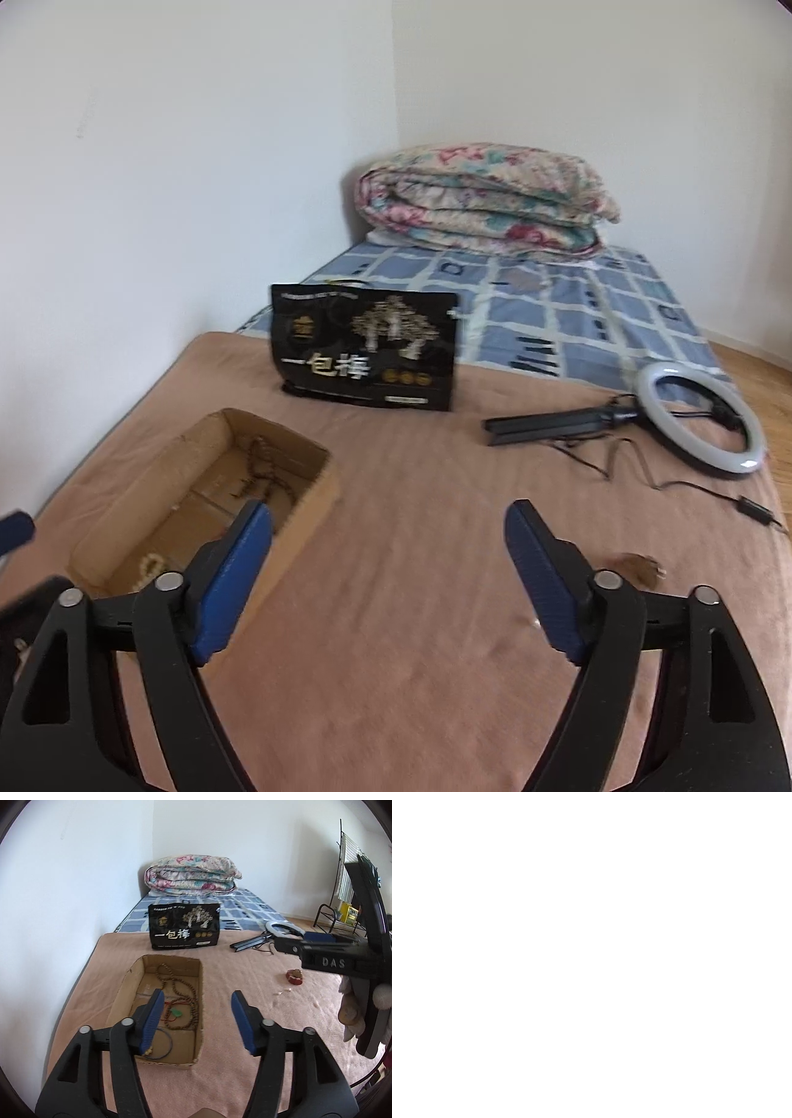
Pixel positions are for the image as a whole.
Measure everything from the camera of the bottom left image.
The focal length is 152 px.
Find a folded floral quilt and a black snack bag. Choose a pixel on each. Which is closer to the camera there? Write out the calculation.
Folded floral quilt: at (192, 876), depth ≈ 101.6 cm
Black snack bag: at (185, 930), depth ≈ 48.7 cm
Compare the depths: 48.7 < 101.6
Closer: black snack bag
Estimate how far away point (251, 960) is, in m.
0.48
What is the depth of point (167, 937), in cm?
48.1
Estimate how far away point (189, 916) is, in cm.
47.1
